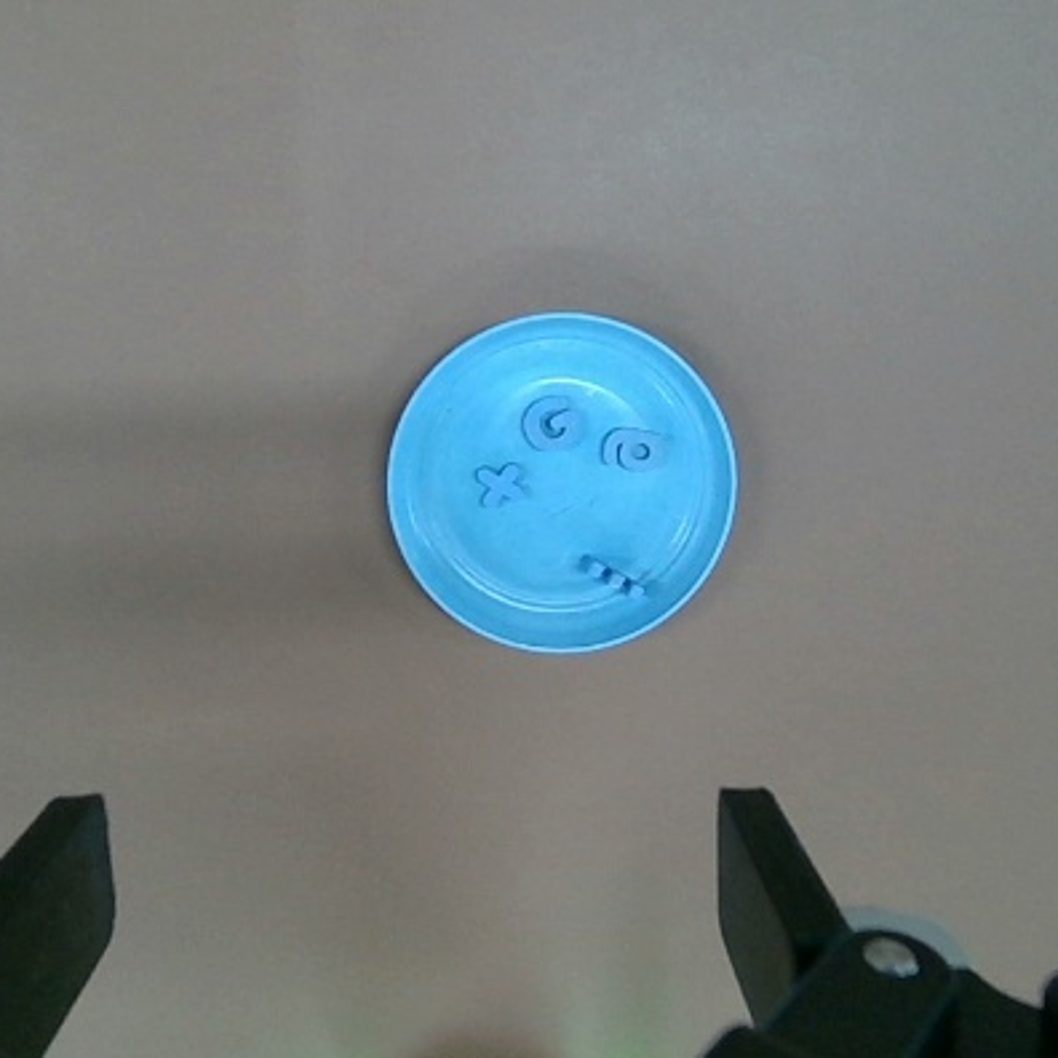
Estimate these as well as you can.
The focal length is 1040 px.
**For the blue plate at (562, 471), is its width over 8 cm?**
Yes.

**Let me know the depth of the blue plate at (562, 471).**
23.8 in.

